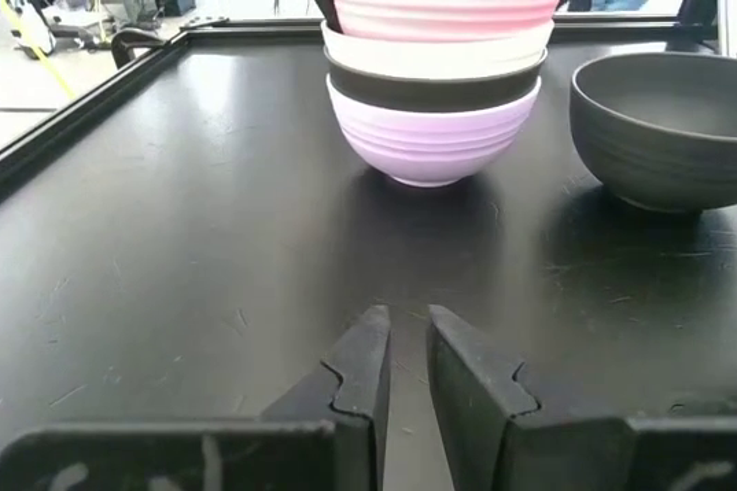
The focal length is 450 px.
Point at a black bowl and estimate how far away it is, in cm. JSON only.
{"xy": [411, 95], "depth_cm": 25.5}
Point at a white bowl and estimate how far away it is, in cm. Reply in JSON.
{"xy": [493, 56], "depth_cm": 24.1}
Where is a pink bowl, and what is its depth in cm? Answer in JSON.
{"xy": [502, 21], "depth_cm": 23.3}
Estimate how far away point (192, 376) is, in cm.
22.5
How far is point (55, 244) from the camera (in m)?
0.31
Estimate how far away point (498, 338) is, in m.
0.23
